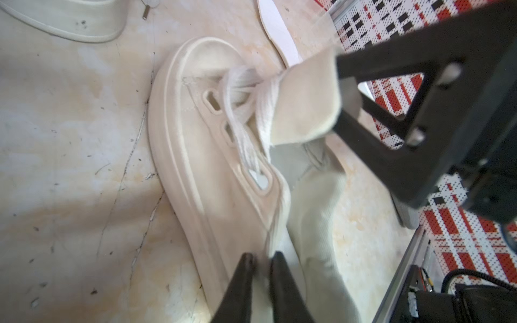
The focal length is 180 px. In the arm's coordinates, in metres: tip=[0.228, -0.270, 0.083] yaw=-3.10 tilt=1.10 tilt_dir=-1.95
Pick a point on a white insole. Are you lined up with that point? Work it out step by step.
White insole: pixel (277, 33)
Spot straight below the gripper: (204, 261)
Gap right in the picture ≈ 0.082 m
Gap up in the picture ≈ 0.352 m
Picture right, in the arm's axes = (cos(yaw), sin(yaw)) = (cos(-3.10), sin(-3.10)) = (-0.999, -0.042)
Picture up, in the arm's axes = (-sin(yaw), cos(yaw)) = (0.042, -0.999)
Move = gap right * picture right + gap up * picture up = 0.082 * (-0.999, -0.042) + 0.352 * (0.042, -0.999) = (-0.067, -0.355) m
Target = tip + move = (0.228, -0.270) + (-0.067, -0.355) = (0.161, -0.625) m
Distance to move = sqrt((-0.067)^2 + (-0.355)^2) = 0.361 m
Lined up (within 0.02 m)? 0.361 >= 0.02, so no
